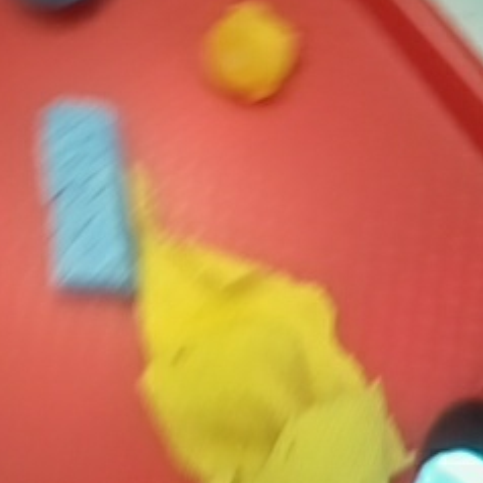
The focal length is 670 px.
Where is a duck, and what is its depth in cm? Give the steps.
Pixel: (248, 51)
Edge pixels: (220, 90), (279, 15)
Apparent span = √((279 - 220)² + (90 - 15)²) = 95 px
Actual span ≈ 3.5 cm
Distance from the camera = focal length × actual span / apparent span = 670 × 3.5 / 95 = 24.7 cm
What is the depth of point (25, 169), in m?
0.259
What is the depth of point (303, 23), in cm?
26.9
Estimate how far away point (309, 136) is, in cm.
25.9
